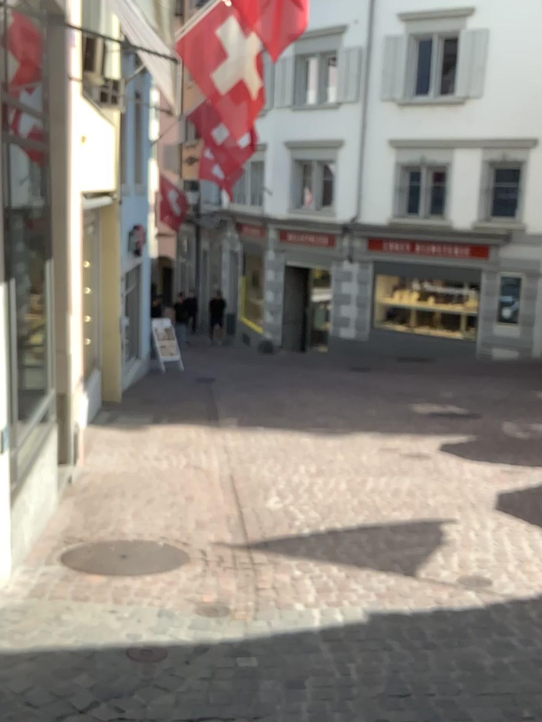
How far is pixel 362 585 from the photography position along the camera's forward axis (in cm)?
441

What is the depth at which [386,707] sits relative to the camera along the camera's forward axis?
311cm

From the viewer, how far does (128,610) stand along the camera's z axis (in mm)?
3983

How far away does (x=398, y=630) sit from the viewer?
3.84m

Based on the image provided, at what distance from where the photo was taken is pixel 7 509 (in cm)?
426

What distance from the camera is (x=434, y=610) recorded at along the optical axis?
4097 mm

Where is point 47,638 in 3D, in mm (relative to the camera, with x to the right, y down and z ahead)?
(-922, 1147, 3601)

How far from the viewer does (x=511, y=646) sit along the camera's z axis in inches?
144

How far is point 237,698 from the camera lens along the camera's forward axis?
3157 millimetres

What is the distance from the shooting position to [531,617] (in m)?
3.99

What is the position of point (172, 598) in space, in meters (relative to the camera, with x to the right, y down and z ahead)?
(-0.47, 1.13, 4.16)
